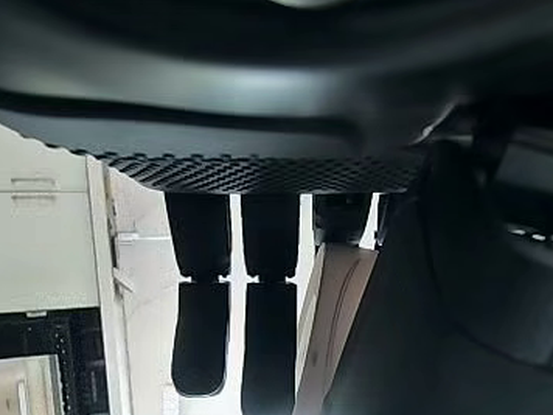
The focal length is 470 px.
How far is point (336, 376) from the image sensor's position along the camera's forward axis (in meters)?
0.083

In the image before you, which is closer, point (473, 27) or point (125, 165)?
point (473, 27)

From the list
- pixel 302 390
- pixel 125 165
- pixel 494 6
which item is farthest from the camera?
pixel 302 390

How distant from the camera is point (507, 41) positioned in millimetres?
50

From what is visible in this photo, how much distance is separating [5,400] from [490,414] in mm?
1555

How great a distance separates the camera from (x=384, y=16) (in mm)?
51

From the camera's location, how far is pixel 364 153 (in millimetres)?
67

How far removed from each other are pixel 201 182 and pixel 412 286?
5.3 centimetres

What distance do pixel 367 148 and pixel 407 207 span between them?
0.010 metres

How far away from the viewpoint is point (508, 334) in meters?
0.058

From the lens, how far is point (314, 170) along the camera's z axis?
88 millimetres

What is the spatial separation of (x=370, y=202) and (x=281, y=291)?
0.127 ft

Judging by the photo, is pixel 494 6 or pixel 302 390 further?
pixel 302 390

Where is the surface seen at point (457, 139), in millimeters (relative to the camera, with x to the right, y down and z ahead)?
(24, -9, 62)

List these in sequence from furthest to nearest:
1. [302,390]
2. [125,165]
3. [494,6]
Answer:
1. [302,390]
2. [125,165]
3. [494,6]

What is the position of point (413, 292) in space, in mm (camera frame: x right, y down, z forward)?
(20, 12, 67)

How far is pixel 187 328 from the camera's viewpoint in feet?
0.505

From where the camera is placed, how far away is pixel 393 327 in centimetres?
7.0

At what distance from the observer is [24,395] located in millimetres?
1311

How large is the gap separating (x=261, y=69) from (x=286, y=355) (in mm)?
105

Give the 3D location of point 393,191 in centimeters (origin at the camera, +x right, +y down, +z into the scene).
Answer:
(2.6, -0.3, 10.6)

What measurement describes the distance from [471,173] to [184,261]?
4.40 inches
